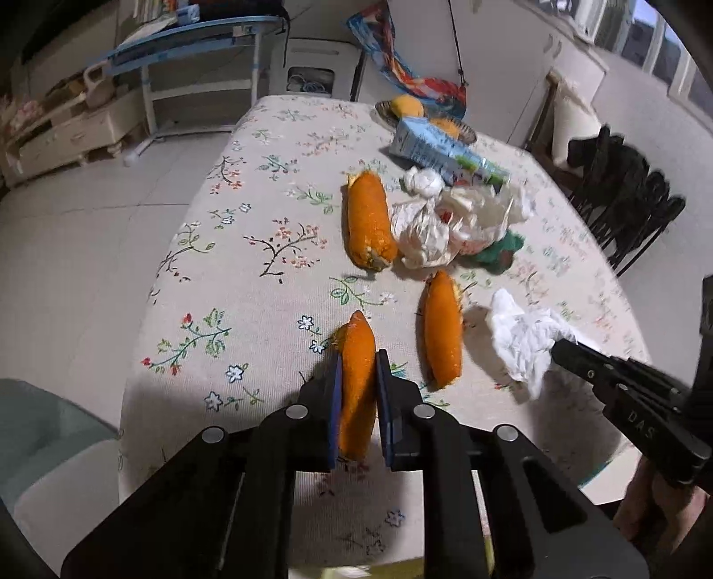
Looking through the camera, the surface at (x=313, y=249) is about 17.2 centimetres away.
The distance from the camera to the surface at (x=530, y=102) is 87.0 centimetres.
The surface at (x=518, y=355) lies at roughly 13.9 centimetres from the camera.
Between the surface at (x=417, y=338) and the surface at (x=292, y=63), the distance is 115.2 centimetres.
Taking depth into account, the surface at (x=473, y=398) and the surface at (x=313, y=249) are 13.2 centimetres apart.
